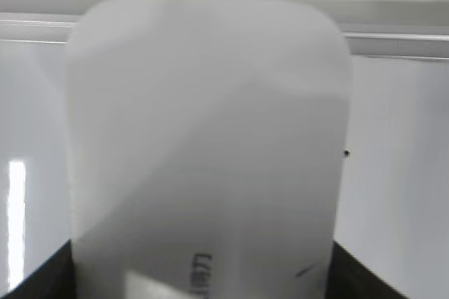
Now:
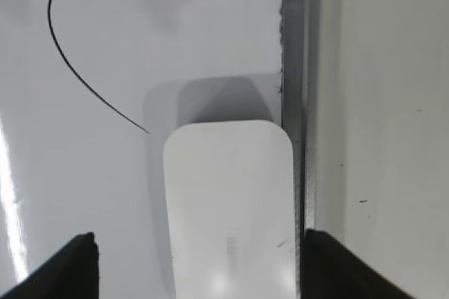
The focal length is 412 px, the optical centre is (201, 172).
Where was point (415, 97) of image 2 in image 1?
out of view
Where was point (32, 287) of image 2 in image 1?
on the gripper
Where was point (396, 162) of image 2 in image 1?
out of view
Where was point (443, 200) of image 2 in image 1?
out of view
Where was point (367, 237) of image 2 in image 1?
out of view
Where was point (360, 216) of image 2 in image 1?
out of view
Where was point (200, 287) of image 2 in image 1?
out of view
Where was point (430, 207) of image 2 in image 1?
out of view
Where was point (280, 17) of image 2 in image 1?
out of view
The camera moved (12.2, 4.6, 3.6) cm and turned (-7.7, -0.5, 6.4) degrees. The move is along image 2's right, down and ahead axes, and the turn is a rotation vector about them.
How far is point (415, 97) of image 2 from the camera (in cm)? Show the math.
In image 1: out of view, so can't triangulate
Estimated depth ≈ 20.8 cm
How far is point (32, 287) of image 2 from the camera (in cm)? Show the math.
In image 1: it moves with the camera, so can't triangulate
Estimated depth ≈ 8.7 cm
